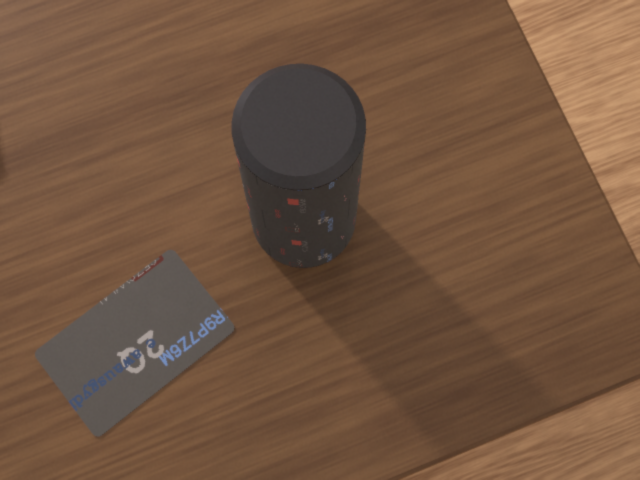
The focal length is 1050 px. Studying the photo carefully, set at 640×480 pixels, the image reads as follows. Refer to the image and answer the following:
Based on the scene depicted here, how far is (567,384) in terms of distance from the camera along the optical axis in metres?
0.517

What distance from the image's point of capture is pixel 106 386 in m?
0.516

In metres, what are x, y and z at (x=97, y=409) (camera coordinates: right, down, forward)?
(-0.108, 0.083, 0.513)

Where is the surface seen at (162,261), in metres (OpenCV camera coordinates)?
(-0.080, 0.011, 0.533)

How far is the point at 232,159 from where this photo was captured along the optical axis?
21.59 inches

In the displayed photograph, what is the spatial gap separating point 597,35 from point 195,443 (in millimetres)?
1016

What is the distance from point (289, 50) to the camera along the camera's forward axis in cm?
56.5

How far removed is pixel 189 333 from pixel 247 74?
14.2 centimetres

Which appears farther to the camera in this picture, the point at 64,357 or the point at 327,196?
the point at 64,357

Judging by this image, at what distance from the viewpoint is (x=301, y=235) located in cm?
47.1

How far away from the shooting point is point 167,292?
52.9 cm

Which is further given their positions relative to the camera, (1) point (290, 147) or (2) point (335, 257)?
(2) point (335, 257)

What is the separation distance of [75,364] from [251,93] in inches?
7.26

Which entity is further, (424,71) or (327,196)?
(424,71)

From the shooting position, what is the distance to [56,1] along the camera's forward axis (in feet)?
1.879

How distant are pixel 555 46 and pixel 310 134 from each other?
1018 millimetres

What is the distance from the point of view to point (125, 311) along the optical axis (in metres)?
0.526
